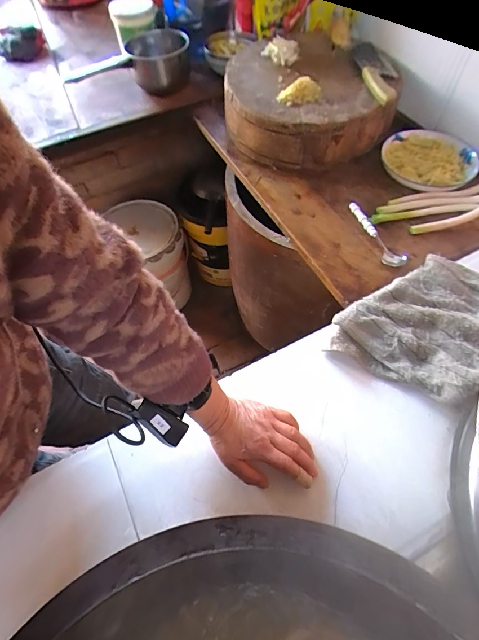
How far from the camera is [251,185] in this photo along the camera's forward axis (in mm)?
714

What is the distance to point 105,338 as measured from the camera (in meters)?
0.323

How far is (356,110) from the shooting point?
70.4cm

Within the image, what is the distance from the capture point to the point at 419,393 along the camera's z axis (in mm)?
476

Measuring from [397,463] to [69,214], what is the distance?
18.05 inches

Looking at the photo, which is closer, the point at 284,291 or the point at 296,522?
the point at 296,522

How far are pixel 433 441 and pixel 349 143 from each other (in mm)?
586

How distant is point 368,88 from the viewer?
65.4 centimetres

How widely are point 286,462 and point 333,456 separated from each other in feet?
0.245

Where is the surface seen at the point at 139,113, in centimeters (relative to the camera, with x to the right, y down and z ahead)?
(-24.8, -51.0, 85.5)

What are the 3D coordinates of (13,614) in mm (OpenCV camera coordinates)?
(-247, 321, 378)

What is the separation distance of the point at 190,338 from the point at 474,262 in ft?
1.710

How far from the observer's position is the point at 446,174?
666 mm

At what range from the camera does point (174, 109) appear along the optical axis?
1.004 m

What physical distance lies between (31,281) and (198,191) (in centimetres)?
94.1

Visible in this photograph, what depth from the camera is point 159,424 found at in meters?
0.395

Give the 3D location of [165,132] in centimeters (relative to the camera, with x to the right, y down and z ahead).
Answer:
(-22.9, -58.0, 106.8)

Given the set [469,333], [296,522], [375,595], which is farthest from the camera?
[469,333]

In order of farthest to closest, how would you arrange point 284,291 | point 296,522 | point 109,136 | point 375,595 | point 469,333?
point 109,136, point 284,291, point 469,333, point 375,595, point 296,522

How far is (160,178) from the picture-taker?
3.763ft

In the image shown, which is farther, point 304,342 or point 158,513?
point 304,342

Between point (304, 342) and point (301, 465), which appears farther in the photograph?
point (304, 342)

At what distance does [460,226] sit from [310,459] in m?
0.504
